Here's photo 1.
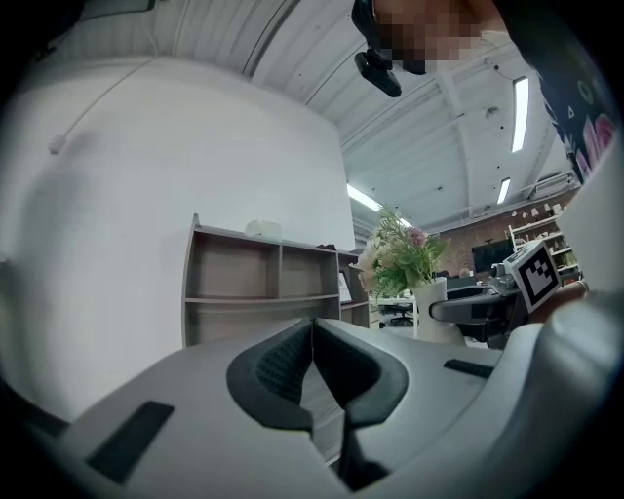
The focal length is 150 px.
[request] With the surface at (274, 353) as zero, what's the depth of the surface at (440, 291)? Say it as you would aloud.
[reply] ten centimetres
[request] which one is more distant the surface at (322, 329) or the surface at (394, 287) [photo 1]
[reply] the surface at (394, 287)
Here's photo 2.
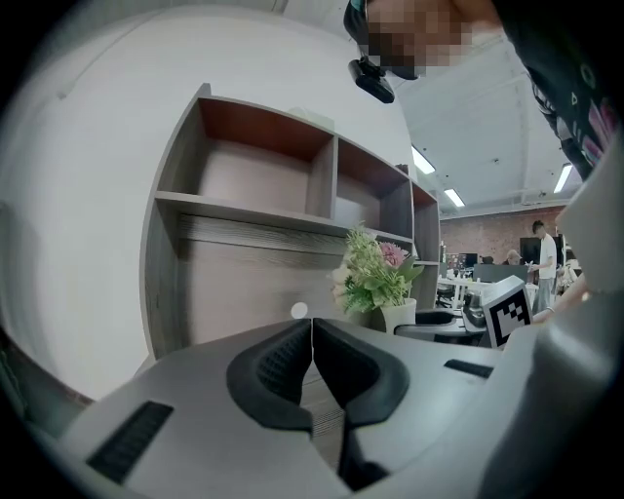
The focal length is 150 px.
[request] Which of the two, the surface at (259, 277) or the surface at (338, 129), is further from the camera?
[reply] the surface at (338, 129)
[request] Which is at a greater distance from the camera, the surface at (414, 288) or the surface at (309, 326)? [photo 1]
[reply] the surface at (414, 288)
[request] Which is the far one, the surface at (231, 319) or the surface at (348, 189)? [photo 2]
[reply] the surface at (348, 189)
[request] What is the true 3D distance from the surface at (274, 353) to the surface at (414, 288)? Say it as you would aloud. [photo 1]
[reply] twenty-two centimetres
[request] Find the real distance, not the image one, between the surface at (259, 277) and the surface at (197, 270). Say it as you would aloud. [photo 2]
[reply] fifteen centimetres
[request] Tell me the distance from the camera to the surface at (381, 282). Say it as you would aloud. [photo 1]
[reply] twenty-two centimetres
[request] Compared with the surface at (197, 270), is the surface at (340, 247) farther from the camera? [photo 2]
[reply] yep
